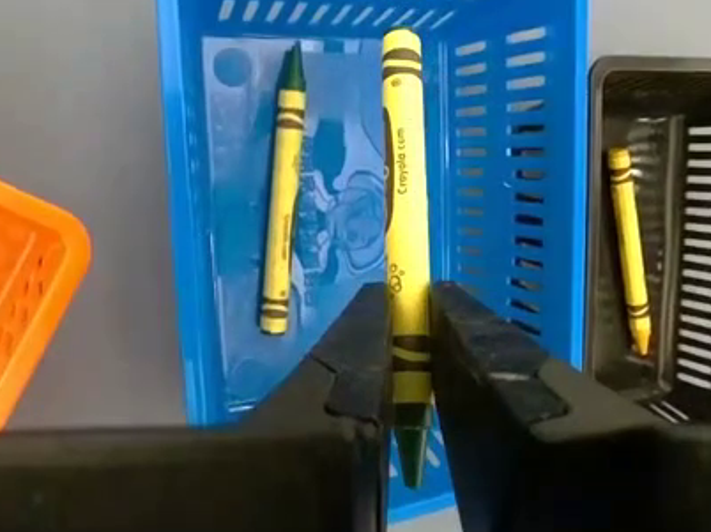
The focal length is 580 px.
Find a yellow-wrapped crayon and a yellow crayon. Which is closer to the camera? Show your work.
Yellow-wrapped crayon: pixel (402, 172), depth ≈ 11.0 cm
Yellow crayon: pixel (626, 251), depth ≈ 24.0 cm
Depths: 11.0 < 24.0
Answer: yellow-wrapped crayon
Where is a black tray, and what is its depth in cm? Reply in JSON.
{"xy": [710, 83], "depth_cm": 20.0}
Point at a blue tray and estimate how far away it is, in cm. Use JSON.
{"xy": [533, 13], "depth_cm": 16.8}
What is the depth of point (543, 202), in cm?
17.5
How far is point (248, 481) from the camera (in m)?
0.036
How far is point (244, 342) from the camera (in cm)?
19.0
